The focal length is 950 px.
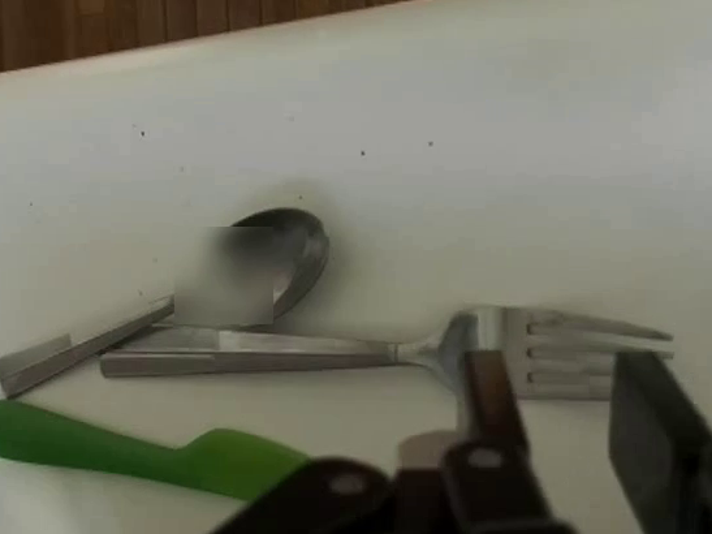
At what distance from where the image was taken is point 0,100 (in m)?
0.36

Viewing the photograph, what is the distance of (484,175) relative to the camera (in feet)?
0.90

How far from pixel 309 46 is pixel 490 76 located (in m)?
0.06

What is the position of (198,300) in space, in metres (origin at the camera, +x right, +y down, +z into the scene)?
(-0.053, 0.011, 0.323)

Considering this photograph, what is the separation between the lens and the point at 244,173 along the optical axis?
0.31m

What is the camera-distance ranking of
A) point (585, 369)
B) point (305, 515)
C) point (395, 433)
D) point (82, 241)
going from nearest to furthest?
point (305, 515) → point (585, 369) → point (395, 433) → point (82, 241)

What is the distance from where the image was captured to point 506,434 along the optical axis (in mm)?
134

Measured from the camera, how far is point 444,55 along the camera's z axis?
0.28 metres

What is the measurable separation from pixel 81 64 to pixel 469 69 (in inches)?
5.89

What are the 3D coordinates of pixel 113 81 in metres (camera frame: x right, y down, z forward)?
(-0.084, -0.064, 0.339)

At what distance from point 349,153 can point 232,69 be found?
0.170 feet

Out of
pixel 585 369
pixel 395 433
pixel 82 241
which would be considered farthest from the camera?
pixel 82 241

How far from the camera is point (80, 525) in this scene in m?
0.35

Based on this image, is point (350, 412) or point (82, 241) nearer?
point (350, 412)

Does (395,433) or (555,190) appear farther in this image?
(395,433)

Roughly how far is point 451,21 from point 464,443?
17.8cm

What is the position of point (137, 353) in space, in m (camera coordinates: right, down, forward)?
(-0.077, 0.031, 0.337)

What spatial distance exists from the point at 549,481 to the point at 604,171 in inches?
3.47

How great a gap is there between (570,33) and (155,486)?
0.674 feet

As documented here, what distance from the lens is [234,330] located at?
1.039ft

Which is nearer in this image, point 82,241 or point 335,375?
point 335,375

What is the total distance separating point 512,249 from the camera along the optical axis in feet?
0.89

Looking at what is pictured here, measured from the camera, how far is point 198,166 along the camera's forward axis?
1.058 ft
